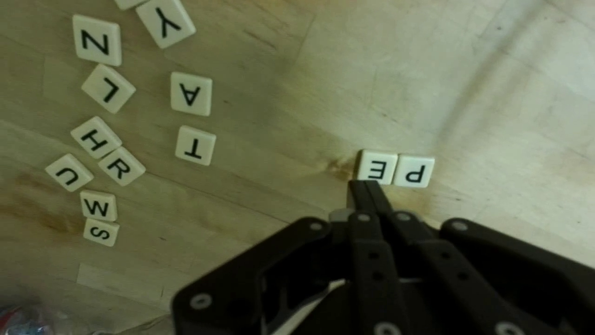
The M-or-W tile @ (98, 205) width?
Answer:
around 2 centimetres
The desk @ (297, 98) — depth?
Answer:
around 17 centimetres
Tell me the distance from the viewpoint to the N-or-Z tile @ (98, 40).
Answer:
around 15 centimetres
depth of the M-or-W tile @ (98, 205)
Answer:
around 20 centimetres
